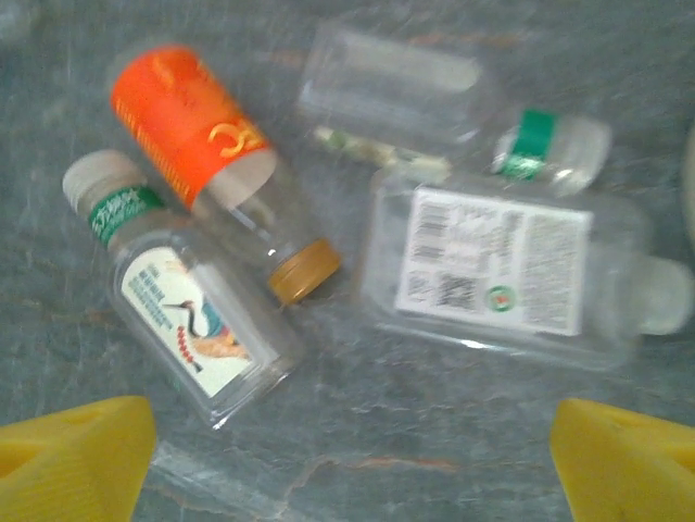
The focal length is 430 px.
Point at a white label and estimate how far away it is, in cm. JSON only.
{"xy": [491, 261], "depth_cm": 20.5}
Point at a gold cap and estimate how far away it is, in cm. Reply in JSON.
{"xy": [315, 263], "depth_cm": 22.0}
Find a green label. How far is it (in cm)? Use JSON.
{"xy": [128, 201], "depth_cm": 22.8}
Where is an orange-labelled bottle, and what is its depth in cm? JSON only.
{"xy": [228, 174], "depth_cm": 21.6}
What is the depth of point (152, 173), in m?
0.277
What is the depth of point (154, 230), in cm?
21.8
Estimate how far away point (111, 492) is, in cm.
7.9
